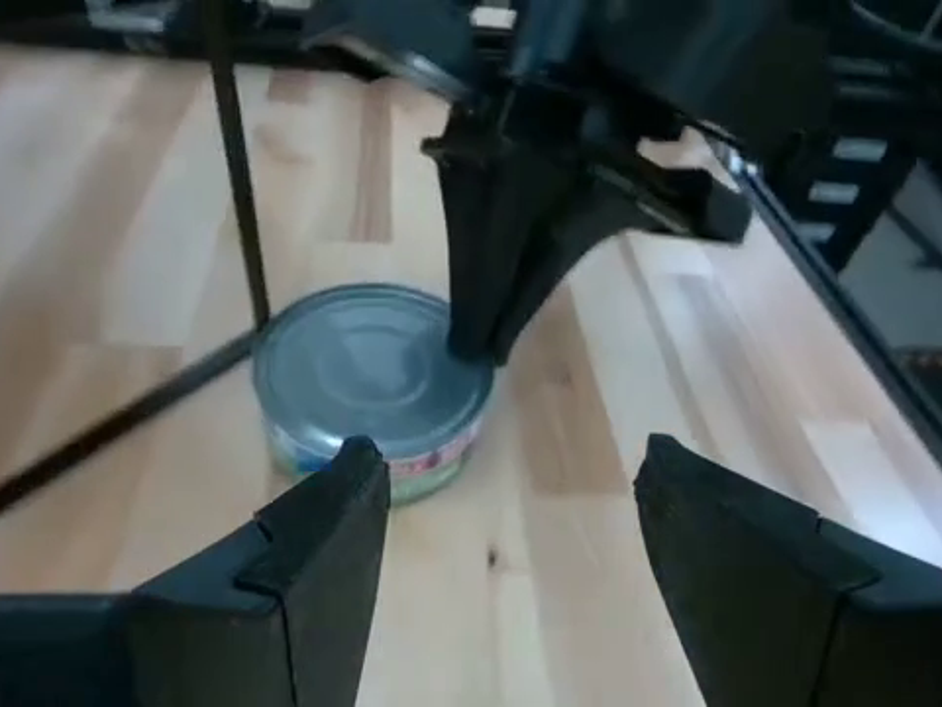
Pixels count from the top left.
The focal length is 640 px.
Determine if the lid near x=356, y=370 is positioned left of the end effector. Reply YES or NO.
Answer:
YES
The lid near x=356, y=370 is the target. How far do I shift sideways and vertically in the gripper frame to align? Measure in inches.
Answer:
1.7 left / 0.9 down
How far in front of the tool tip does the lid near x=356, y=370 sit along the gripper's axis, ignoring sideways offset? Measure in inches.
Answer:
4.4
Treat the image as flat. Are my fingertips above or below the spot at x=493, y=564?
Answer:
above
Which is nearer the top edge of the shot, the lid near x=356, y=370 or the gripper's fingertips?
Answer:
the lid near x=356, y=370
